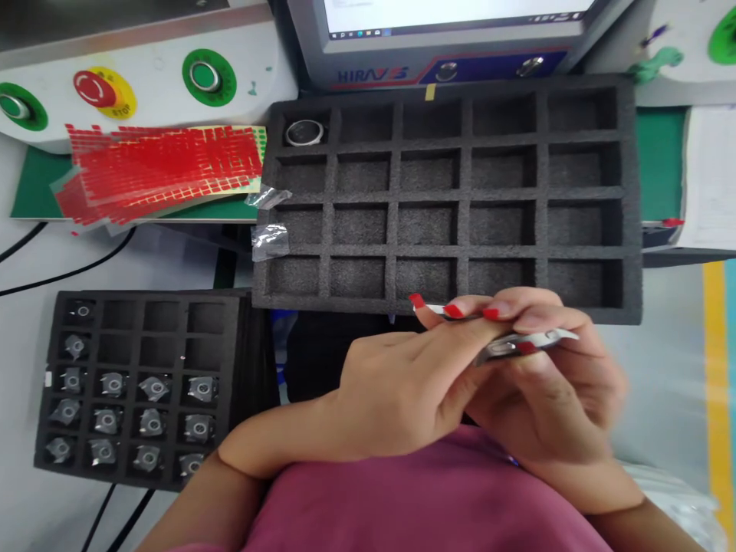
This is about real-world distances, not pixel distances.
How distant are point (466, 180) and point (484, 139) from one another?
5.7 cm

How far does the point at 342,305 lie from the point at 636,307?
0.852 feet

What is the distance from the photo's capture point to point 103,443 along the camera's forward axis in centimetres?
32.1

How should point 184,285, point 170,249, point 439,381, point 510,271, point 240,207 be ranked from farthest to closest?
point 184,285
point 170,249
point 240,207
point 510,271
point 439,381

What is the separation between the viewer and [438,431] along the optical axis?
12.0cm

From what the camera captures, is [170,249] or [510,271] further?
[170,249]

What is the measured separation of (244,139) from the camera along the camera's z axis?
27.6cm

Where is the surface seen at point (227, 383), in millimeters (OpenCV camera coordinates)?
(-195, 199, 318)

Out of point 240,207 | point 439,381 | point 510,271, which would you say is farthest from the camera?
point 240,207

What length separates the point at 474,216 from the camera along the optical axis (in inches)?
10.59

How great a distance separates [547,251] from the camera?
246 mm

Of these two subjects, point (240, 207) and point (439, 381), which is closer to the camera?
point (439, 381)

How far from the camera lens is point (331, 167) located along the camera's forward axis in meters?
0.256

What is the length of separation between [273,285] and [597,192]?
333 millimetres

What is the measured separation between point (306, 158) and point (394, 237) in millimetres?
152

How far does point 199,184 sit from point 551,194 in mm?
371

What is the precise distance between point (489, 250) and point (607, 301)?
0.406 ft

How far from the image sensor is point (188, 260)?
68.6cm

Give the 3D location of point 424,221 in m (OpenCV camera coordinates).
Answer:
(0.058, -0.076, 0.269)

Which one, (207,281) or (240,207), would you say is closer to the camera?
(240,207)

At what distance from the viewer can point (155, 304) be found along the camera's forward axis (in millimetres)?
333

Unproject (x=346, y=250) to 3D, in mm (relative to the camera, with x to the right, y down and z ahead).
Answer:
(-23, -33, 248)

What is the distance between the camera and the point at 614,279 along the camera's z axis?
0.250 meters
